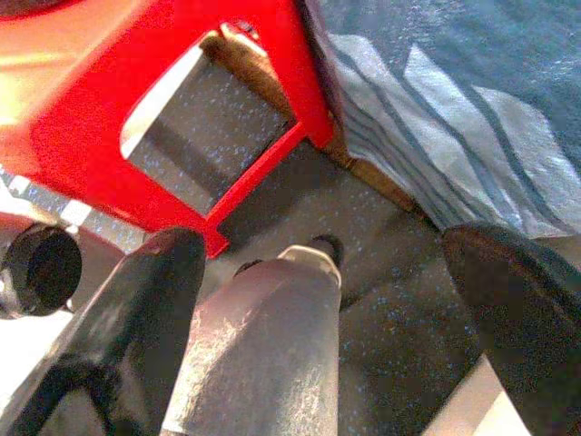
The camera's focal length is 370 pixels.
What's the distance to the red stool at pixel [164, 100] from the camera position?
Roughly 68.4 cm.
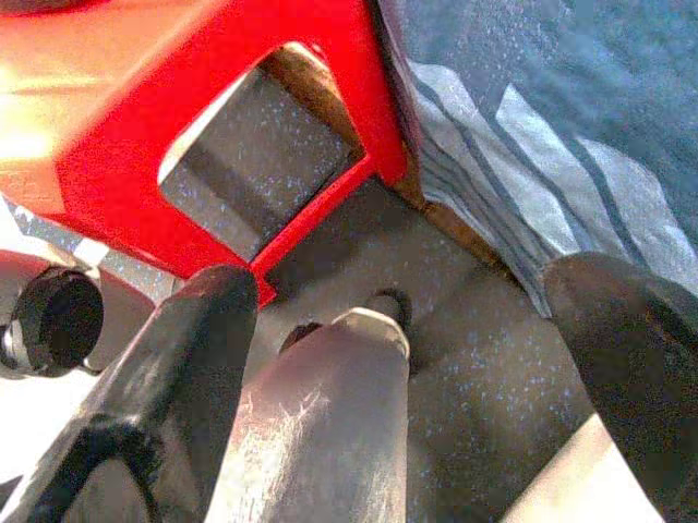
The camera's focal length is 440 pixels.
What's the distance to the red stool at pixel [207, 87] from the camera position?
Roughly 28.9 cm.
